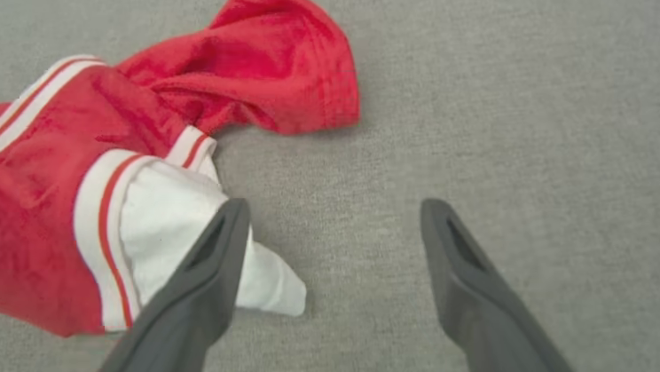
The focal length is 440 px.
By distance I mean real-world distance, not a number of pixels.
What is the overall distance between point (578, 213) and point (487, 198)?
39 millimetres

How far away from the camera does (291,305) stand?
0.18m

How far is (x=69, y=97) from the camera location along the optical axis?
21.4cm

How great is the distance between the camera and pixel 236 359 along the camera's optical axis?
184 millimetres

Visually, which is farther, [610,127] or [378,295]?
[610,127]

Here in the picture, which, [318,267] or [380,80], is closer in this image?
[318,267]

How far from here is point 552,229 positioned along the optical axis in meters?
0.19

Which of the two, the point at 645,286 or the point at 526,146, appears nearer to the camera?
the point at 645,286

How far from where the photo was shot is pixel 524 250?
18.7 cm

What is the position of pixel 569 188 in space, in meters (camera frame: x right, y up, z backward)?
(0.110, -0.001, -0.197)

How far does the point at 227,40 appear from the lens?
8.70 inches

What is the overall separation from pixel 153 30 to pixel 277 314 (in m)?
0.22

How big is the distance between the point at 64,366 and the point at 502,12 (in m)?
0.30

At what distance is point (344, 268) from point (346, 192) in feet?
0.12

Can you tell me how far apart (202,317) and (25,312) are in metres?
0.15

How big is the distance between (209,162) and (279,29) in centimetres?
7.7

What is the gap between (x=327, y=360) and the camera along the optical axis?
17.9cm

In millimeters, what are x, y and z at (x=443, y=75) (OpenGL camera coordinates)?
(62, 61, -238)

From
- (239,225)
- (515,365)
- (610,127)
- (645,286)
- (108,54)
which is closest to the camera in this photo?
(515,365)

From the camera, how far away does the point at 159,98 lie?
228mm

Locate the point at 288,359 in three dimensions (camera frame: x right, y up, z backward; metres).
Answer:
(-0.018, -0.073, -0.181)

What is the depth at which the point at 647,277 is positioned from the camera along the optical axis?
0.17 m

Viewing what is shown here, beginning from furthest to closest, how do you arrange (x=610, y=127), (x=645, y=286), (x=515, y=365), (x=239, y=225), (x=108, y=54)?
(x=108, y=54)
(x=610, y=127)
(x=645, y=286)
(x=239, y=225)
(x=515, y=365)
